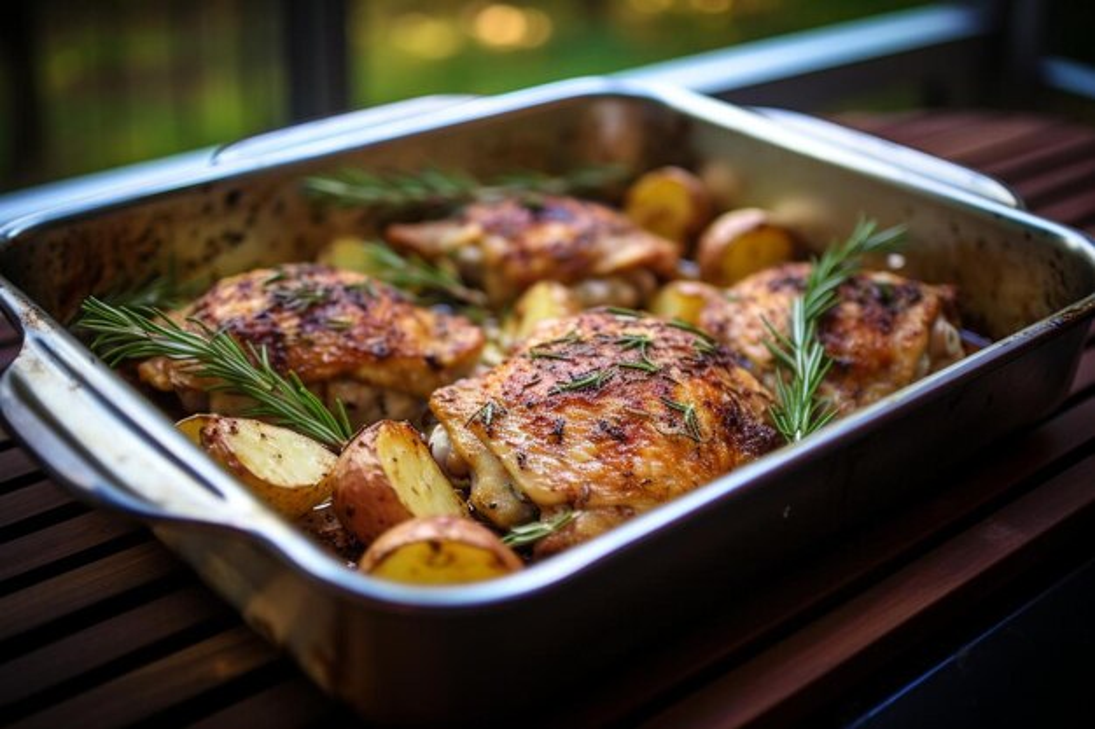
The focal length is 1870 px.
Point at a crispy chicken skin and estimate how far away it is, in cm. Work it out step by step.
Location: (602, 422)
Endpoints: (452, 443), (767, 394)
Apparent span = sqrt((767 - 452)^2 + (443 - 394)^2) = 319 px
Real span: about 10.9 cm
Distance = focal length * real span / apparent span = 1870 * 10.9 / 319 = 63.9 cm
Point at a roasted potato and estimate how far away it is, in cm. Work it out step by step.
Location: (439, 553)
Endpoints: (361, 558), (520, 558)
Apparent span = 520 - 361 = 159 px
Real span: about 4.8 cm
Distance = focal length * real span / apparent span = 1870 * 4.8 / 159 = 56.5 cm
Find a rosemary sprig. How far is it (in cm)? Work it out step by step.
Location: (455, 186)
Endpoints: (305, 189), (627, 175)
Apparent span = sqrt((627 - 305)^2 + (189 - 175)^2) = 322 px
Real span: about 14.0 cm
Distance = focal length * real span / apparent span = 1870 * 14.0 / 322 = 81.3 cm
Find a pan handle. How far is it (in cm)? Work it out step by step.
Location: (896, 156)
Endpoints: (753, 107), (1022, 201)
Apparent span = sqrt((1022 - 753)^2 + (201 - 107)^2) = 285 px
Real span: about 12.1 cm
Distance = focal length * real span / apparent span = 1870 * 12.1 / 285 = 79.4 cm
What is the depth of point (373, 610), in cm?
53.0
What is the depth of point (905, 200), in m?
0.767
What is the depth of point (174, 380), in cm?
68.3
